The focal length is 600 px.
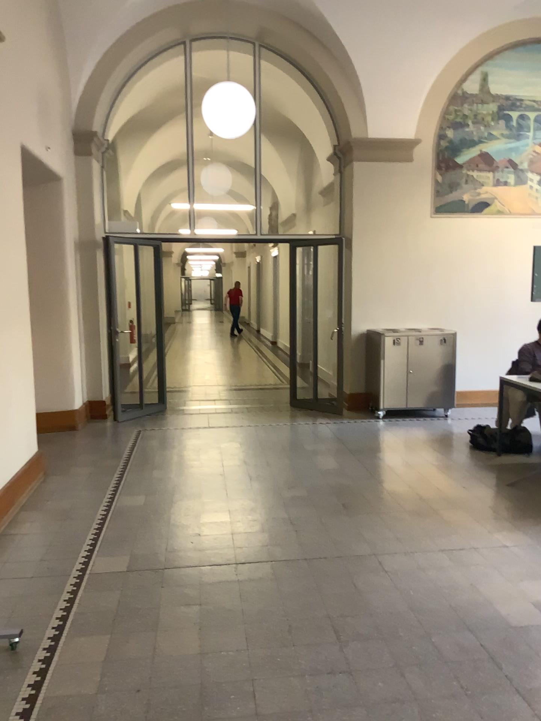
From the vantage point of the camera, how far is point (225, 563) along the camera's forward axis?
3344 mm

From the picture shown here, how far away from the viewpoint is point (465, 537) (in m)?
3.63

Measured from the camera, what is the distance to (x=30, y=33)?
455cm

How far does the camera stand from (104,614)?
284 cm

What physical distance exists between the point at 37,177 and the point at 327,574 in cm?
371

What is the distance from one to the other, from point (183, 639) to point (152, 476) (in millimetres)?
2237

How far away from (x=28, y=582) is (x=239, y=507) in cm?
149

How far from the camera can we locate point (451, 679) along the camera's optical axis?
7.73 ft

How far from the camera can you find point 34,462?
4531mm

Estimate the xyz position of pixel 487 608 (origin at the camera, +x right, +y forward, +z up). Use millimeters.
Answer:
(1039, 2842, -1219)

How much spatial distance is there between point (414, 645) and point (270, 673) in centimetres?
64

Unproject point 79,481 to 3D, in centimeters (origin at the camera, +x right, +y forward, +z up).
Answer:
(-148, 465, -101)

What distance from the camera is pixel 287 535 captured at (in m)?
3.71

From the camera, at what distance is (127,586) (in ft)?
10.2

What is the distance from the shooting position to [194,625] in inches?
108

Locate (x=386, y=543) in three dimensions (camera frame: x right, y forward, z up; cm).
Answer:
(70, 357, -114)
